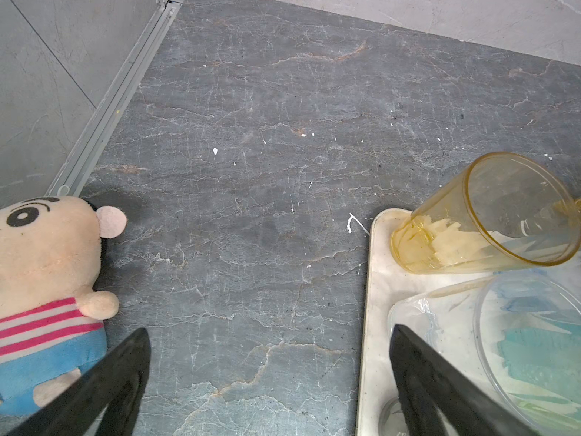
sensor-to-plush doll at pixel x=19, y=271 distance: 19.9 cm.
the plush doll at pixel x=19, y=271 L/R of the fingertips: Left.
